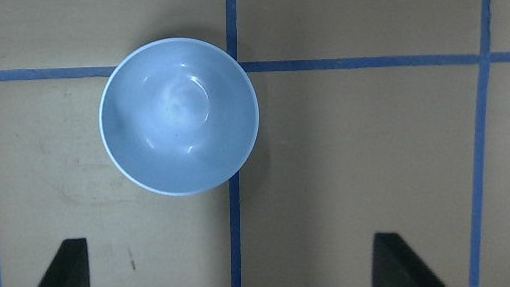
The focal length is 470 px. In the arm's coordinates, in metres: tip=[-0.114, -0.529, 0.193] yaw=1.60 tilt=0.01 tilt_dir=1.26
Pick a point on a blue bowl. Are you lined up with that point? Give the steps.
Blue bowl: at (179, 107)
Going straight down, the gripper lands at: (202, 103)
Offset right in the picture ≈ -0.023 m
Offset up in the picture ≈ -0.003 m
Picture right, in the arm's axes = (cos(yaw), sin(yaw)) = (cos(1.60), sin(1.60)) = (-0.029, 1.000)
Picture up, in the arm's axes = (-sin(yaw), cos(yaw)) = (-1.000, -0.029)
Move = offset right × picture right + offset up × picture up = -0.023 × (-0.029, 1.000) + (-0.003) × (-1.000, -0.029) = (0.004, -0.023) m
New position = tip + move = (-0.114, -0.529) + (0.004, -0.023) = (-0.110, -0.552) m
Distance to move = √(0.004² + (-0.023)²) = 0.023 m
Lined up (within 0.02 m)? 0.023 ≥ 0.02, so no
